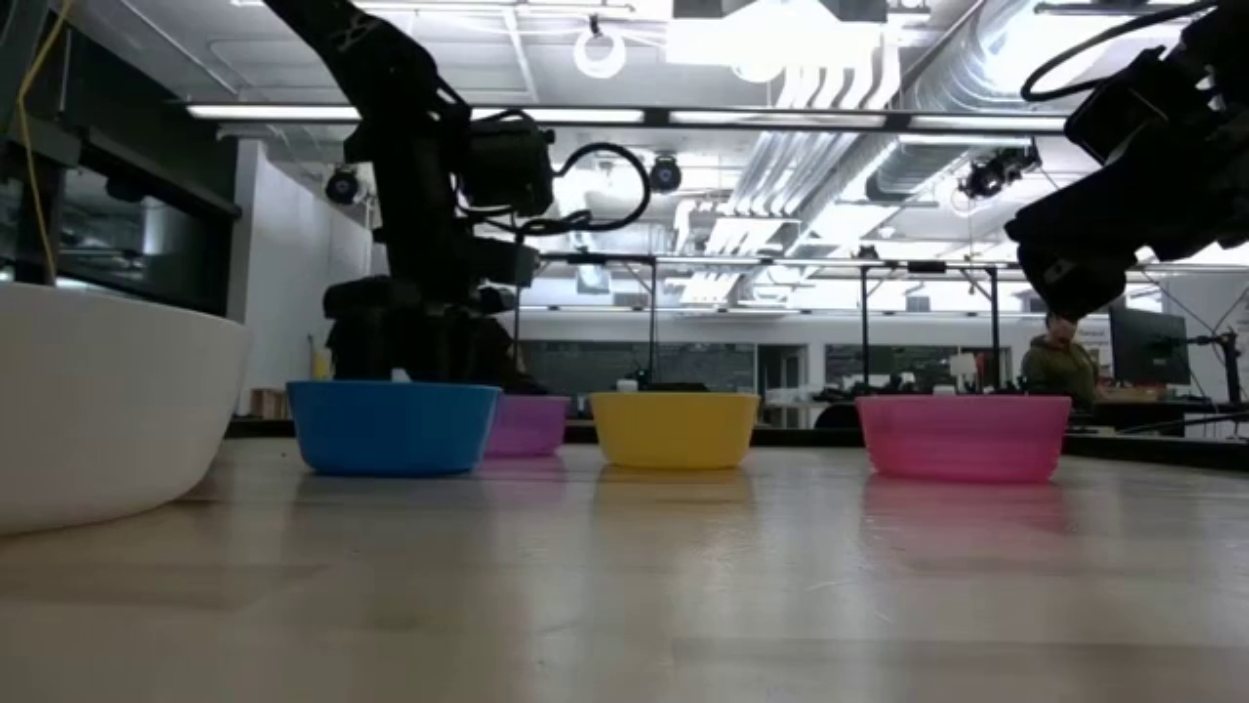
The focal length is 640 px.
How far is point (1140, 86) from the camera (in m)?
0.358
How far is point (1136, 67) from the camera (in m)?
0.362
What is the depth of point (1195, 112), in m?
0.345
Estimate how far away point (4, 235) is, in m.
0.416
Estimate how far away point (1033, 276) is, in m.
0.437
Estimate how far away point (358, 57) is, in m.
0.457
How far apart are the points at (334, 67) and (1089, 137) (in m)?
0.519
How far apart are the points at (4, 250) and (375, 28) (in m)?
0.285
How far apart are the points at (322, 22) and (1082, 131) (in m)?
0.517
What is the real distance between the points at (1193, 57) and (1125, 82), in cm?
3.0
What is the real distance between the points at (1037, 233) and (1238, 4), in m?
0.183
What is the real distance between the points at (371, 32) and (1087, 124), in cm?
48.2
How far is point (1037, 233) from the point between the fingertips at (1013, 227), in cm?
1.2
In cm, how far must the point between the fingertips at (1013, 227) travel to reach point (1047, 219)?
1.5
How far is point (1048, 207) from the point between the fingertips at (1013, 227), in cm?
1.8
